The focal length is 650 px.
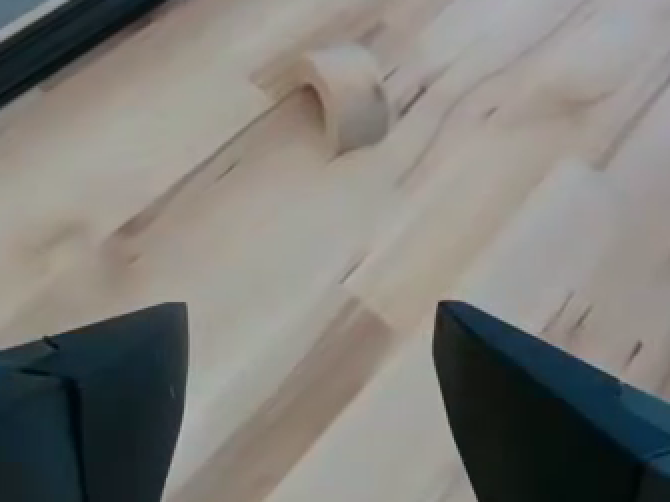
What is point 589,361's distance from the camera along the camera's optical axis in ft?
1.043

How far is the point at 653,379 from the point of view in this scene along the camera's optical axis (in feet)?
1.049

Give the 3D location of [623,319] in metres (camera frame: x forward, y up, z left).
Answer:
(0.331, -0.032, -0.136)

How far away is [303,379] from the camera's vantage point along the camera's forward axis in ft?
0.945

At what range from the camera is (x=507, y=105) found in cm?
37.9

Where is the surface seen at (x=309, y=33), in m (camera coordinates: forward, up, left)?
(0.378, 0.129, 0.016)

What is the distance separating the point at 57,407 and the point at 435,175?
0.305 m

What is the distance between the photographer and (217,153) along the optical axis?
13.04 inches

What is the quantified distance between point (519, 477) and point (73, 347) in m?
0.058

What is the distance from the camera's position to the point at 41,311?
27.8cm

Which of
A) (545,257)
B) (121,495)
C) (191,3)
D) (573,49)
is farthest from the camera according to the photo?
(573,49)

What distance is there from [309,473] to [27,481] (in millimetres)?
234

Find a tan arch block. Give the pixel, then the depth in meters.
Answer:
[347,93], 0.331 meters

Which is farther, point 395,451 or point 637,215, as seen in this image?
point 637,215

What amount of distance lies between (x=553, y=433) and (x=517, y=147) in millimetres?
310

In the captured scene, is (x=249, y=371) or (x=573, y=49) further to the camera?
(x=573, y=49)

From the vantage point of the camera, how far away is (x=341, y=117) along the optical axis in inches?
13.07

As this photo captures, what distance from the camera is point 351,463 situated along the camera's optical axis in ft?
0.908
